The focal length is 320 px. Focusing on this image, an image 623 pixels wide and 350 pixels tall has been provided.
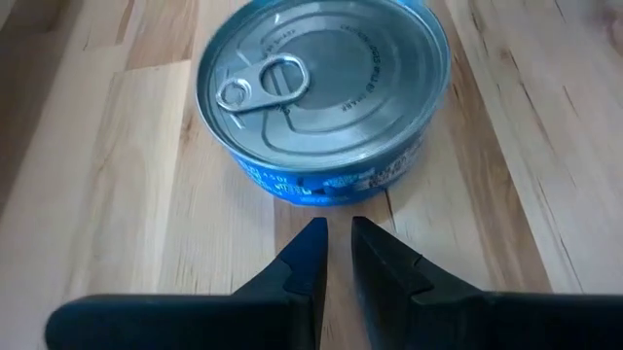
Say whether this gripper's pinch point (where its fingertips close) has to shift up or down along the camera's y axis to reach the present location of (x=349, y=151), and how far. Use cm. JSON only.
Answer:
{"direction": "up", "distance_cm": 2.7}

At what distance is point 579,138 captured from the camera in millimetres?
116

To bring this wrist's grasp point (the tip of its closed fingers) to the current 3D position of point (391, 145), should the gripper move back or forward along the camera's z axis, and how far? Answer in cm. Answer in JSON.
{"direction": "back", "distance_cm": 2.0}

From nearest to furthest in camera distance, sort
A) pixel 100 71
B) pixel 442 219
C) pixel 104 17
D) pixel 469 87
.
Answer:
pixel 442 219 → pixel 469 87 → pixel 100 71 → pixel 104 17

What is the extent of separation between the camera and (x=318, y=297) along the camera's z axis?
2.79 inches

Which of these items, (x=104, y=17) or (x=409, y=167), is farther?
(x=104, y=17)

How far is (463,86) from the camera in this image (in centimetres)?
13.3

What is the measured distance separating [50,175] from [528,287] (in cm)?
19.8

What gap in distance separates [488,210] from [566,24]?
9.9 centimetres

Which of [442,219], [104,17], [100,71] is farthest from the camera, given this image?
[104,17]

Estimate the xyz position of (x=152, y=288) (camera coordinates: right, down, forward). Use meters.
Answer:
(-0.059, 0.041, 0.115)

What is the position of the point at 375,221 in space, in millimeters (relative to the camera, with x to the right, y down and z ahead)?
(22, 16, 114)

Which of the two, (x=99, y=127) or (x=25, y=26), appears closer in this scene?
(x=99, y=127)

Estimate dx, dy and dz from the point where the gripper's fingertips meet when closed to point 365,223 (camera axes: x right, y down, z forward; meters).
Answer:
(0.006, -0.005, -0.011)

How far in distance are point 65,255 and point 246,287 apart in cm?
10.9

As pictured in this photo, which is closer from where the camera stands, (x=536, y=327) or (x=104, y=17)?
(x=536, y=327)

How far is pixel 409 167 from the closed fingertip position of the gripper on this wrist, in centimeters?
3.5

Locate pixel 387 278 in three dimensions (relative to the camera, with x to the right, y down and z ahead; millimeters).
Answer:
(17, 23, 70)

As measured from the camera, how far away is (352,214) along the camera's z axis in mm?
116

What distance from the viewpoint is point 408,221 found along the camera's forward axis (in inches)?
4.42

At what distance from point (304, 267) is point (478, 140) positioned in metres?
0.091

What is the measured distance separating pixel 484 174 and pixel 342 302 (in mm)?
69

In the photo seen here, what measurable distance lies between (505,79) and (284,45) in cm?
9.4

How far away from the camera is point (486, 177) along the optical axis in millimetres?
115

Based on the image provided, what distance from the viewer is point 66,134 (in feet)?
0.503

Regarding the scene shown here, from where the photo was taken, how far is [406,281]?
2.49 inches

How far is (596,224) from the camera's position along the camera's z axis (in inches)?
4.06
